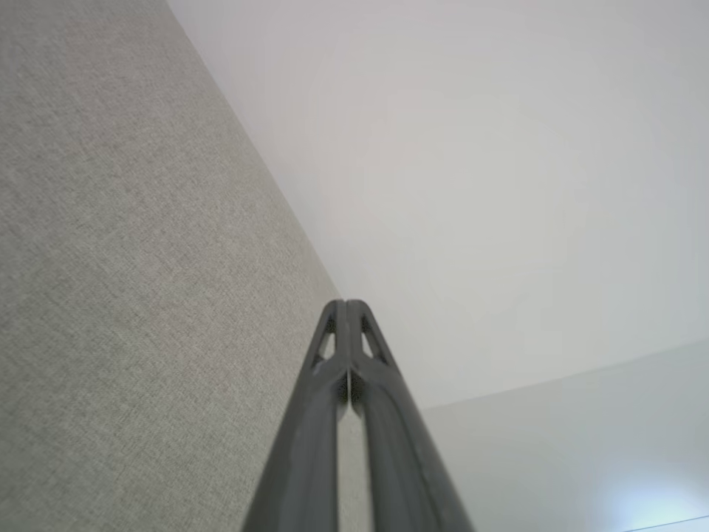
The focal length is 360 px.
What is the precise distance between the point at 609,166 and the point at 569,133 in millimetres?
87

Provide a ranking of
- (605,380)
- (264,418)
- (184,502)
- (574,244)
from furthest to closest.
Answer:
(605,380) > (574,244) > (264,418) > (184,502)

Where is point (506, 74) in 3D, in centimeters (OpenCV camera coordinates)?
(21.0, -26.5, 48.8)

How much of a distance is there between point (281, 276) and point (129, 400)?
180mm

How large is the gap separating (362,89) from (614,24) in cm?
32.6

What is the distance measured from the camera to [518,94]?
0.502 m

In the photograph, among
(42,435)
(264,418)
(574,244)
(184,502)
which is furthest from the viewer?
(574,244)

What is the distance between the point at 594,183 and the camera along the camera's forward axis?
563 millimetres

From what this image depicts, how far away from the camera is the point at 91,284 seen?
0.559 ft

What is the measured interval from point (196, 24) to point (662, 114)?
655 millimetres

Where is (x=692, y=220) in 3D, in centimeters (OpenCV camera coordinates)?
(55.2, -7.4, 57.5)

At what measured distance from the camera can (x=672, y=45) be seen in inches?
17.00

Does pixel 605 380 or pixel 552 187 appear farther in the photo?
pixel 605 380

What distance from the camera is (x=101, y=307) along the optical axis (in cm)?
17.1

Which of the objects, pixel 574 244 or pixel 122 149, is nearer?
pixel 122 149

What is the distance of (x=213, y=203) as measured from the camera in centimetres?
28.1

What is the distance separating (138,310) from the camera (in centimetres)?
18.9

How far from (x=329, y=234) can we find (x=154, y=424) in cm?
49.4

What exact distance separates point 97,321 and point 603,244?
0.721 metres

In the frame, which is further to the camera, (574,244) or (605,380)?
(605,380)

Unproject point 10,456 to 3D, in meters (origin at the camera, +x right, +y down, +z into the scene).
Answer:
(-0.126, 0.070, 0.126)

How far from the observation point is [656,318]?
27.86 inches

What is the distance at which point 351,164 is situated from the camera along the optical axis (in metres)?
0.576
